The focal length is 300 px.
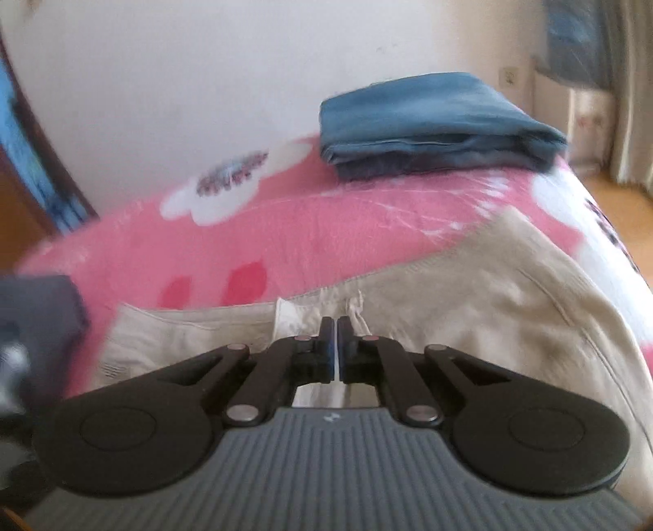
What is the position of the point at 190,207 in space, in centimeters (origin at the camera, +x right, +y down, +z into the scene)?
(-20.0, -7.0, 39.3)

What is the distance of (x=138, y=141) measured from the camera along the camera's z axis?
114.4 cm

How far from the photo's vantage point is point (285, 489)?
39 mm

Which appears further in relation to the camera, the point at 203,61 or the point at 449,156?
the point at 203,61

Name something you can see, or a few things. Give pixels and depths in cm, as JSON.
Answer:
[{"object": "trousers", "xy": [489, 310], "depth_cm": 14.3}]

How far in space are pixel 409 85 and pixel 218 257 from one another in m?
0.30

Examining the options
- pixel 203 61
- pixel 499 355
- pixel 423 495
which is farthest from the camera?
pixel 203 61

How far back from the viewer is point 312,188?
0.32 m

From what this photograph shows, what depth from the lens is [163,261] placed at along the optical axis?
0.32 metres

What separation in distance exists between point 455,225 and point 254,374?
19.4cm

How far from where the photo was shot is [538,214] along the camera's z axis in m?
0.19

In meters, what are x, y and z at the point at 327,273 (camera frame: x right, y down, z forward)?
(-0.004, 0.013, 0.237)

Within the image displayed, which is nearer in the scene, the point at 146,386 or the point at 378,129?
the point at 146,386

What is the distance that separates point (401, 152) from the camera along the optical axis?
10.07 inches

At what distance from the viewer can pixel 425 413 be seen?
0.190ft

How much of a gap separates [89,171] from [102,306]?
5.092 ft

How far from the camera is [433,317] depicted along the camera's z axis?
0.504ft

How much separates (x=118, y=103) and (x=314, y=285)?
1.42 metres
